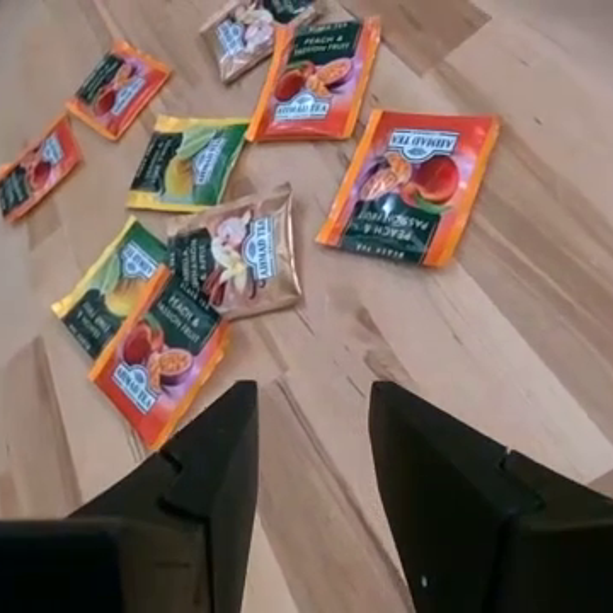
After a horizontal mirror of the image, is the orange-red tea packet at <402, 206> found to the left or right of the pale vanilla-type packet at <232, 240>? Answer: left
Does moving the orange-red tea packet at <402, 206> a short way to the right in the image take it farther from the pale vanilla-type packet at <232, 240>? Answer: yes
